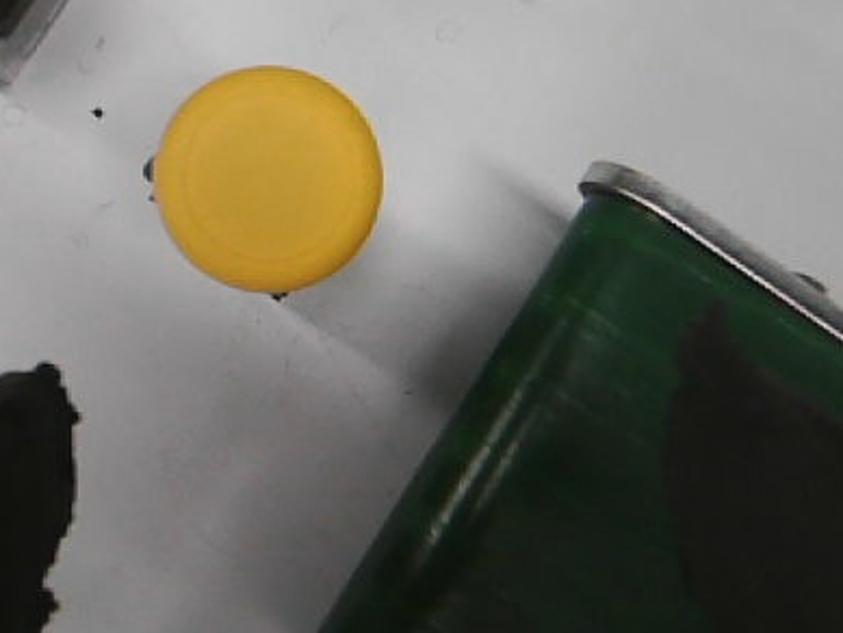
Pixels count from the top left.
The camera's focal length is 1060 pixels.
The distance between the lens and the yellow button near (267, 163) is seven inches.
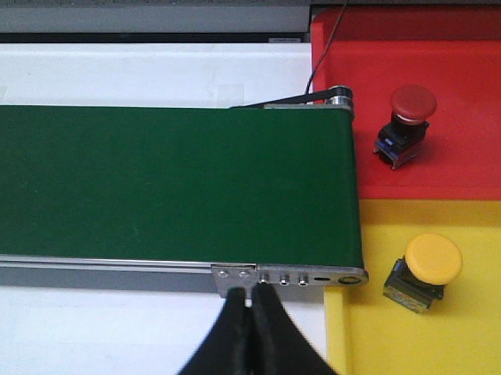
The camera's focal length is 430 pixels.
The distance between the lens and the yellow button near (433, 256) is twelve inches.
